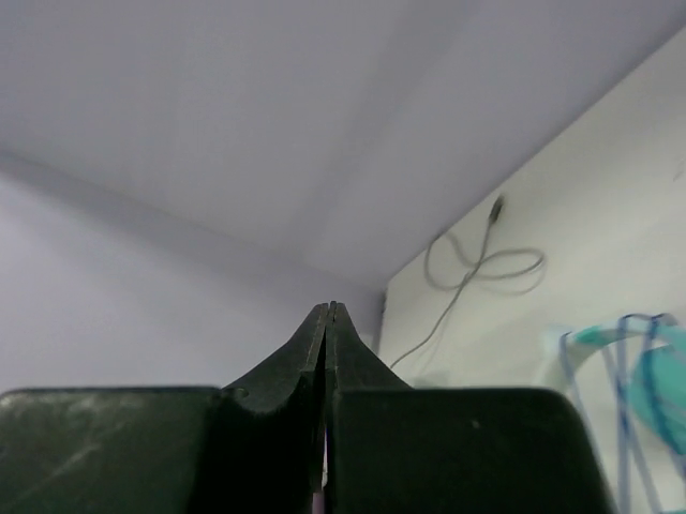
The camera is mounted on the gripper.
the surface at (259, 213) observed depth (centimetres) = 90.5
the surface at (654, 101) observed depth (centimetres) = 46.3
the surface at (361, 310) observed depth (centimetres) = 104.7
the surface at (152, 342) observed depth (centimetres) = 83.0
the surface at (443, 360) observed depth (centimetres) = 68.0
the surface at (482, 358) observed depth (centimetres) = 58.8
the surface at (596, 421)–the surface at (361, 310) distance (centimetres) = 68.2
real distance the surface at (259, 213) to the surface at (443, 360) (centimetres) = 48.3
